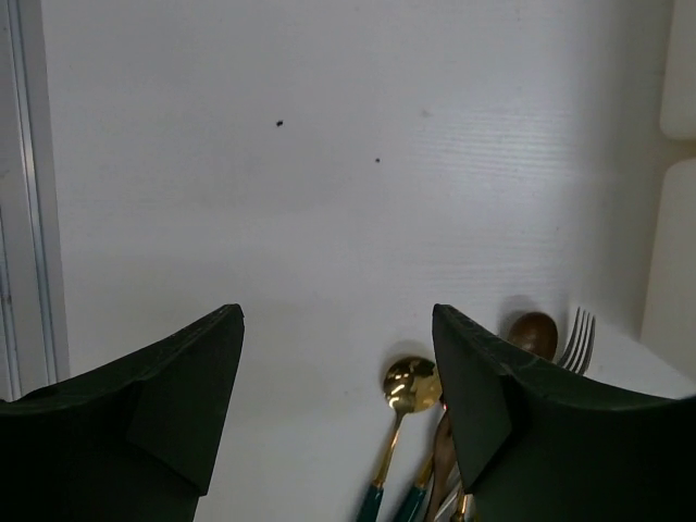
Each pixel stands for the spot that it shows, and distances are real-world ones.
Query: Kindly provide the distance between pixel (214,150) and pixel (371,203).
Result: 10.9cm
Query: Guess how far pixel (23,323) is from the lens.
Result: 30.9cm
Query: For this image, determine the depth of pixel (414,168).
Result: 27.7cm
